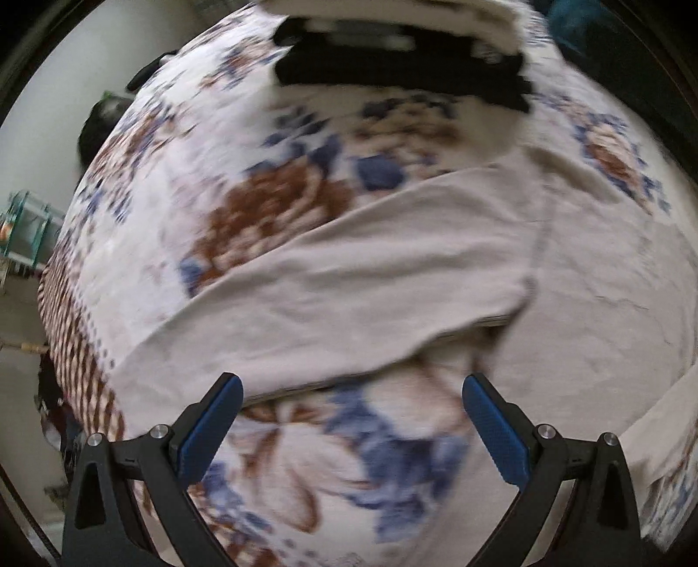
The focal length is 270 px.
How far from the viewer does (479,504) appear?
11.4 cm

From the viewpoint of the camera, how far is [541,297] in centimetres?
14.3

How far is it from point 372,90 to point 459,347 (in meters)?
0.24

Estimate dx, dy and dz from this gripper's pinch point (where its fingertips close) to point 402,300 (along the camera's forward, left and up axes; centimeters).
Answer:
(2.6, -3.1, 3.2)

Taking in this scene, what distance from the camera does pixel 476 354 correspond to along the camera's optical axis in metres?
0.15

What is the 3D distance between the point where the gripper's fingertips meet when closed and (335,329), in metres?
0.03

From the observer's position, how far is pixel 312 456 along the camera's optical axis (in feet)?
0.49

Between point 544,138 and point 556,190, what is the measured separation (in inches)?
2.64

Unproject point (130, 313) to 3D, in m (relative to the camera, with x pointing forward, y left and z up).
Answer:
(0.190, 0.212, -0.017)

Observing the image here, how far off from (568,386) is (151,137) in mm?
556

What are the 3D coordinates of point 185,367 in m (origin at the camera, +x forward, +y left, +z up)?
(0.169, 0.126, -0.054)

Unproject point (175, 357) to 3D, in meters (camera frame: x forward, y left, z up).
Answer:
(0.172, 0.138, -0.049)

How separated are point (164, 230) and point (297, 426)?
209 mm

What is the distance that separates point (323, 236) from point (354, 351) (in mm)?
76

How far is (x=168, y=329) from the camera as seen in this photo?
0.18 m

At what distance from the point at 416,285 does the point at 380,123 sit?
148 millimetres

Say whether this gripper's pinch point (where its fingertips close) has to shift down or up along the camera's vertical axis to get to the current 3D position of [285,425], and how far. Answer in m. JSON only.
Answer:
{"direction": "down", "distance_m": 0.051}

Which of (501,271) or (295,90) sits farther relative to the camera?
(295,90)

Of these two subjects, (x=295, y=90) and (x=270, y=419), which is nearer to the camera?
(x=270, y=419)

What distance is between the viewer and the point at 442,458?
13.2 centimetres

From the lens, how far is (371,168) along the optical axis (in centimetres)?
18.3

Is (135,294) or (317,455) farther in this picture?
(135,294)

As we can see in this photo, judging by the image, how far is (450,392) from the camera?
5.61 inches

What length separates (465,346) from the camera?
149 millimetres

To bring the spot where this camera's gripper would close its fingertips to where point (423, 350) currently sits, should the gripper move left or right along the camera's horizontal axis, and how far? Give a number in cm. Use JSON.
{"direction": "right", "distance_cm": 4.4}
